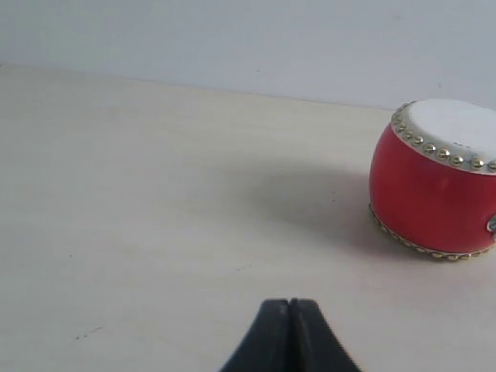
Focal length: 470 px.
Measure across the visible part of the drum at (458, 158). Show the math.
Actual size ~ 13.6 cm
Edge pixels: (420, 252), (480, 107)
Size in the image = sqrt((480 - 420)**2 + (252 - 107)**2) = 157 px
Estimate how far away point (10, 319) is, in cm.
31.4
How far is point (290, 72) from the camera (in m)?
0.633
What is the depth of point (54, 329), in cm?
31.2
